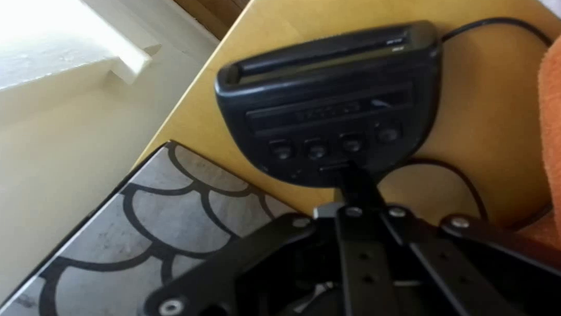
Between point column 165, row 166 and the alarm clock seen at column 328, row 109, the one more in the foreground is the alarm clock seen at column 328, row 109.
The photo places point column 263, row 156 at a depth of 17.0 centimeters.
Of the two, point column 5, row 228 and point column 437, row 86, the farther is point column 5, row 228.
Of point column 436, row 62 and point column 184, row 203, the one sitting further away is point column 184, row 203.
